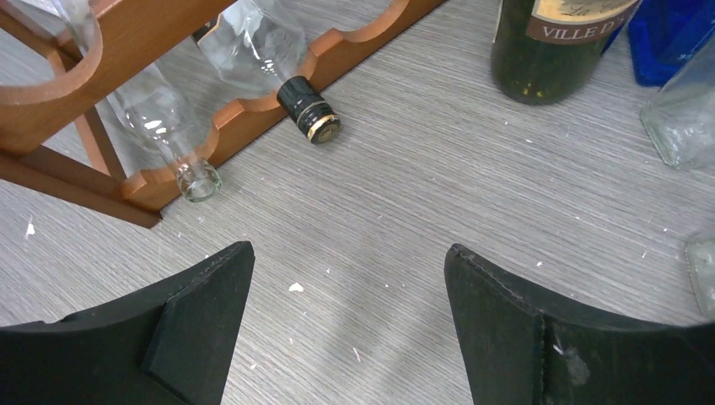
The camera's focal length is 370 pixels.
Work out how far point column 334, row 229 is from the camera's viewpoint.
Approximately 280 millimetres
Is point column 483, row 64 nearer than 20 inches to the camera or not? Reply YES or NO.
YES
